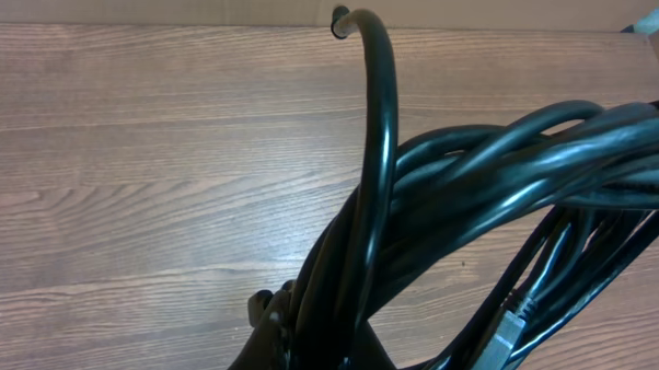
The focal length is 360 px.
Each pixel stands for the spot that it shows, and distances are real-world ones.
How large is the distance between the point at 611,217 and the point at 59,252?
545mm

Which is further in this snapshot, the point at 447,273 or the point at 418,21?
the point at 418,21

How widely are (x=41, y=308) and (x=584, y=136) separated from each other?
55.3cm

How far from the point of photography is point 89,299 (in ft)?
1.418

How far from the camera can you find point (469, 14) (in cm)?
63.9

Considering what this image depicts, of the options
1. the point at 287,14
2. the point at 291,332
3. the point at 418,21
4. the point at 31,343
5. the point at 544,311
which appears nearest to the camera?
the point at 291,332

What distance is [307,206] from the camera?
1.712ft

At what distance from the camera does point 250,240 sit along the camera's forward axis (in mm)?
492

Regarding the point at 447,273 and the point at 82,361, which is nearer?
the point at 82,361

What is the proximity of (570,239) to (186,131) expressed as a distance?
1.641ft

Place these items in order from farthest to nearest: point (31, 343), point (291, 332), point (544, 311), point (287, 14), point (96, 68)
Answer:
point (287, 14)
point (96, 68)
point (31, 343)
point (544, 311)
point (291, 332)

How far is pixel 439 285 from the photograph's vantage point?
530 mm

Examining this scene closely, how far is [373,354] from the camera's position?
63 millimetres

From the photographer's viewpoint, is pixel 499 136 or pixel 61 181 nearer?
pixel 499 136

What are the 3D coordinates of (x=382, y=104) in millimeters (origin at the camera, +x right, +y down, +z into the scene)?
(11, -16, 72)

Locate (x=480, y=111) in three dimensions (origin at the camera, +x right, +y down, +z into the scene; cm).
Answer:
(26.6, -13.1, 63.2)

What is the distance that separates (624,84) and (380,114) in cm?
90.0

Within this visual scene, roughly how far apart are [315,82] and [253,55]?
4.30 inches

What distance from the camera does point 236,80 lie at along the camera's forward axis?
1.814 feet

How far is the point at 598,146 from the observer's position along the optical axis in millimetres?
80

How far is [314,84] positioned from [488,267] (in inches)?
15.71

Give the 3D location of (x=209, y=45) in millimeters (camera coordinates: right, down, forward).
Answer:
(-190, -221, 560)

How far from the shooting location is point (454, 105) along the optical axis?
24.59 inches
